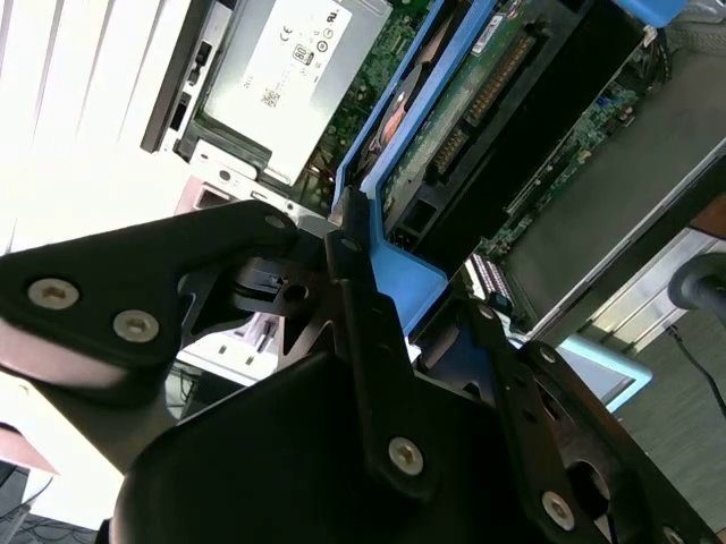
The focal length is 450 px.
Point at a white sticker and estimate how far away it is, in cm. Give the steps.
Position in the image: (301, 34)
Opposite edges: (258, 39), (322, 71)
Span in the image = sqrt((322 - 258)^2 + (71 - 39)^2) = 72 px
True span: about 4.3 cm
Depth = focal length * true span / span in the image = 450 * 4.3 / 72 = 26.9 cm
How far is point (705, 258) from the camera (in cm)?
53.5
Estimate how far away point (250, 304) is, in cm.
10.5
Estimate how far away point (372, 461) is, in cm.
6.1
